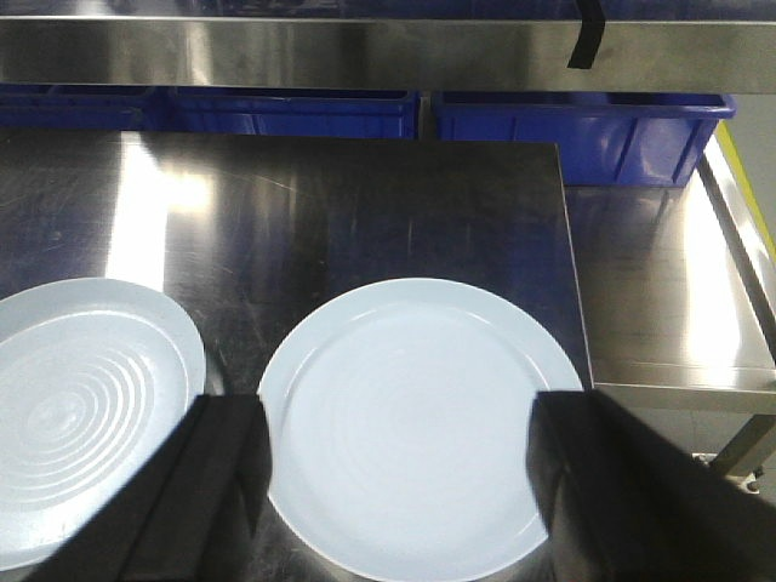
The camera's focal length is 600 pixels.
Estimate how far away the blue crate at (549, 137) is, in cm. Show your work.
Physical size ≈ 45.3 cm
Opposite edges: (438, 136), (706, 140)
Apparent size = √((706 − 438)² + (140 − 136)²) = 268 px
Depth = focal length × physical size ÷ apparent size = 600 × 45.3 ÷ 268 = 101.4 cm
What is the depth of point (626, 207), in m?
1.067
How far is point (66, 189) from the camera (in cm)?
48.9
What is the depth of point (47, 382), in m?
0.369
